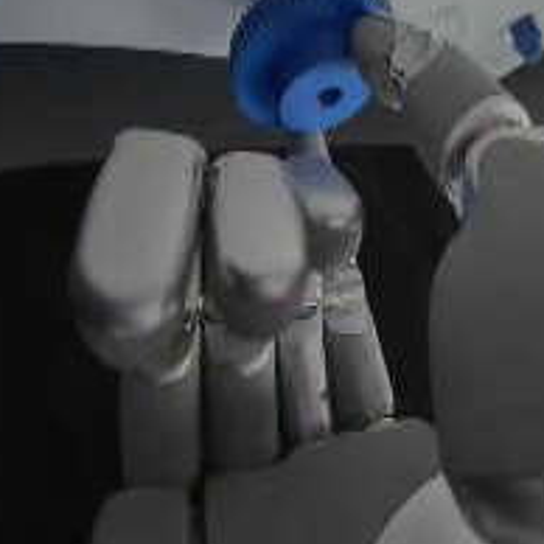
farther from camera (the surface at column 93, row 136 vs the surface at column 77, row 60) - the surface at column 93, row 136
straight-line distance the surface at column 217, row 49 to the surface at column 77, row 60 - 7 centimeters
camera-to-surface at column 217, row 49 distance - 17 centimeters
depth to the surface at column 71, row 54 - 16 centimeters
